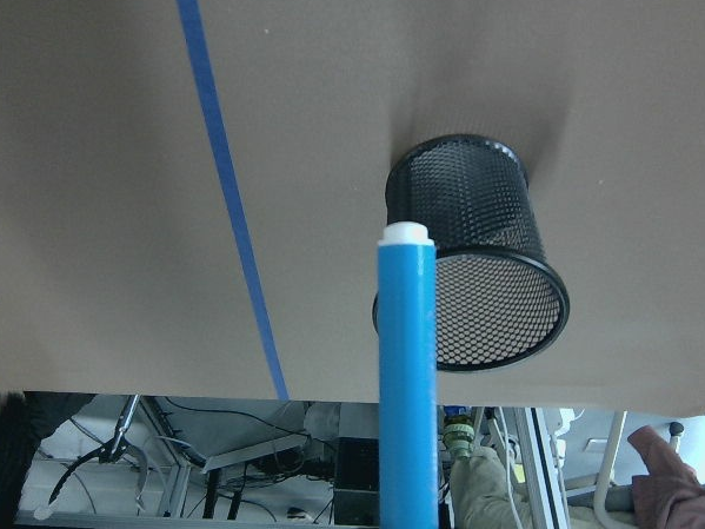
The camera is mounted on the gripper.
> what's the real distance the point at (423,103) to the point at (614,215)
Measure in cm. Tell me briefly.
Looks like 14.2 cm.
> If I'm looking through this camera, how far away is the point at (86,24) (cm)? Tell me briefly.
It's roughly 26.8 cm from the lens.
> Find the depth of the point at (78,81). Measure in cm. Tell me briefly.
Roughly 29.0 cm from the viewpoint.
